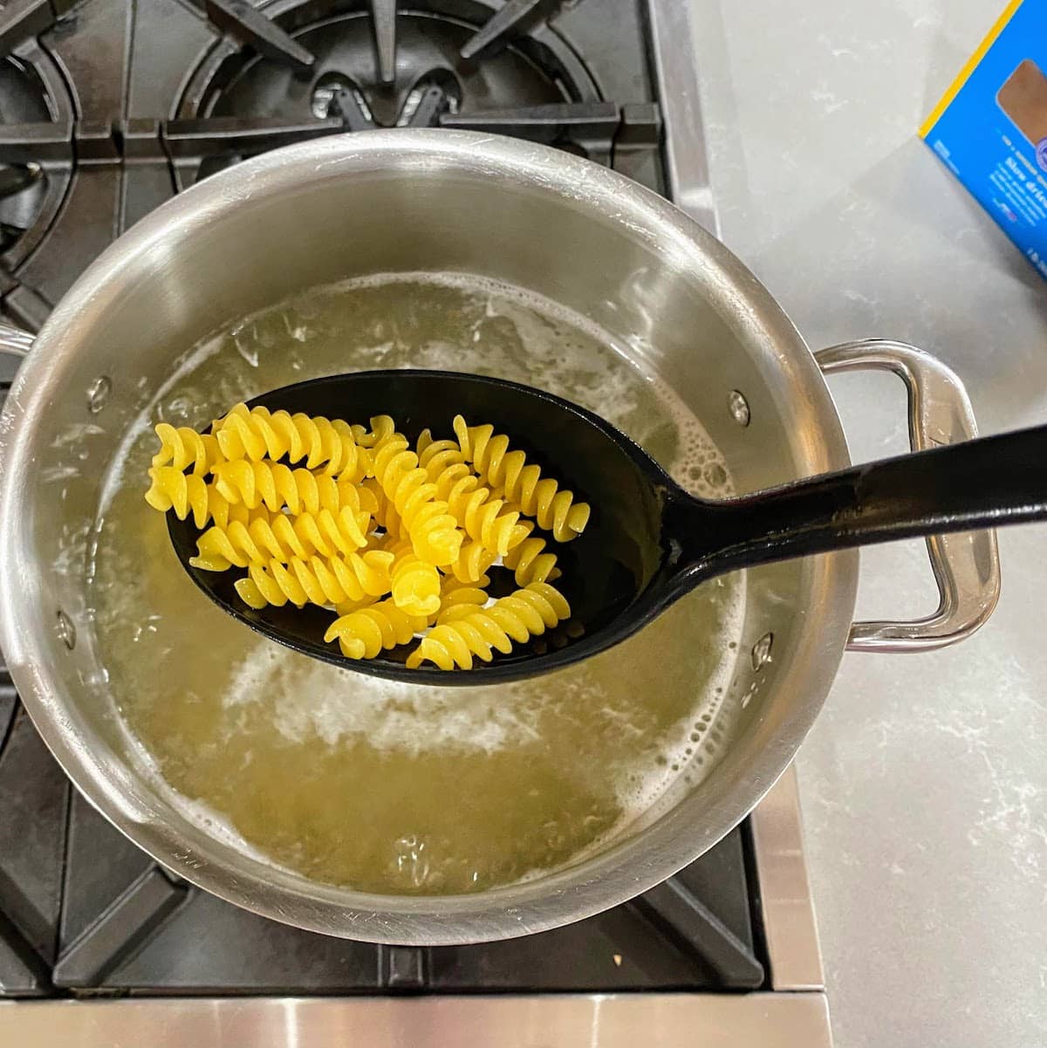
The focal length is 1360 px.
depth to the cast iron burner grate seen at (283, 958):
48.6 cm
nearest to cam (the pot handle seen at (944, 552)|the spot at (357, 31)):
The pot handle seen at (944, 552)
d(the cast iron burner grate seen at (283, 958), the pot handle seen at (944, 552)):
27.5 cm
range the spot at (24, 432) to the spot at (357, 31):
24.6 cm
